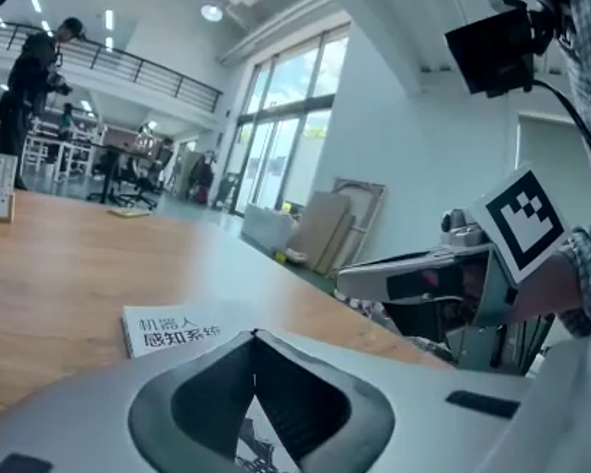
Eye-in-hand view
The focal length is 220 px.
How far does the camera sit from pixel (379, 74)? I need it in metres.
2.54 m

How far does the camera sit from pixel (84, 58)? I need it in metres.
2.64 m

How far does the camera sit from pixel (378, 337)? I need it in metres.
0.40 m

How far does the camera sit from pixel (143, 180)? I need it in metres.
2.48 m

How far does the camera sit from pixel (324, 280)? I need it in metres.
2.44 m

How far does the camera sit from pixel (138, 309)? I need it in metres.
0.21 m

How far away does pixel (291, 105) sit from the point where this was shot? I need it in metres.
3.88 m

